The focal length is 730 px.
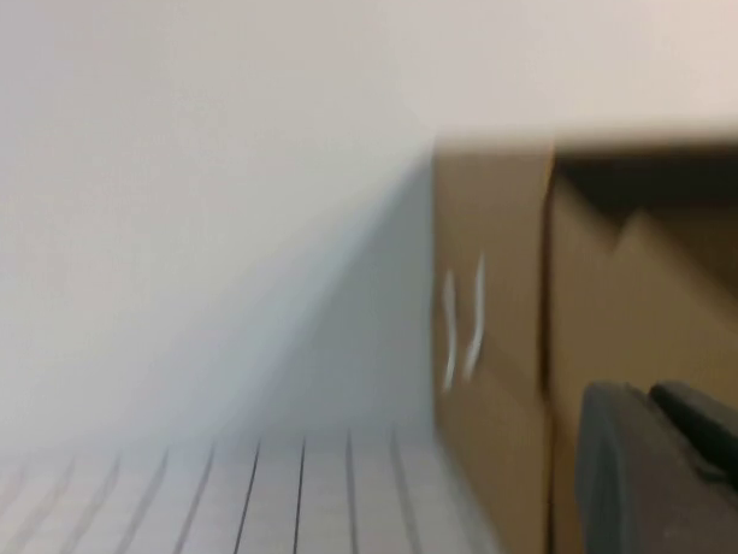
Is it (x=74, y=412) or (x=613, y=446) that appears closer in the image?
(x=613, y=446)

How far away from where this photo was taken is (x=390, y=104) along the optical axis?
0.726 metres

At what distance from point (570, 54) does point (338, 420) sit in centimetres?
44.5

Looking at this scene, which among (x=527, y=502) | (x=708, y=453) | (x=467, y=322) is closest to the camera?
(x=708, y=453)

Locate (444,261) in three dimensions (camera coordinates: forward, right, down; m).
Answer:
(0.687, 0.071, -0.014)

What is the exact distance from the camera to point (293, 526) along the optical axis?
0.620 meters

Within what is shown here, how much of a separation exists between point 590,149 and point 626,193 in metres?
0.043

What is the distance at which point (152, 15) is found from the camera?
26.88 inches

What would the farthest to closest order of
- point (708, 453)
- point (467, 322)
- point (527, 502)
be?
point (467, 322)
point (527, 502)
point (708, 453)

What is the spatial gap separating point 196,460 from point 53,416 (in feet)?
0.514

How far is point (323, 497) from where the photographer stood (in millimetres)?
667

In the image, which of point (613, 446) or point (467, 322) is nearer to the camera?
point (613, 446)

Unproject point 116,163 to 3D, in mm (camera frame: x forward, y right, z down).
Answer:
(717, -246, -111)

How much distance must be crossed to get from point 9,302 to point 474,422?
1.570 feet

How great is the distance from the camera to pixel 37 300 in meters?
0.742

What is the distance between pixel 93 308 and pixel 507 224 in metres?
0.463

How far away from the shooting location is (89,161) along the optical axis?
2.342 feet

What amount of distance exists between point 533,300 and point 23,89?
52.5 cm

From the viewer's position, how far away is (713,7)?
723 millimetres

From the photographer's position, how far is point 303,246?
2.492 ft

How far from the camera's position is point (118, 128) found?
2.321 feet

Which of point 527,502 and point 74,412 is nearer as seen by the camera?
point 527,502

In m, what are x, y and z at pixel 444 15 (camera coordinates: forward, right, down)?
(0.705, 0.072, -0.250)
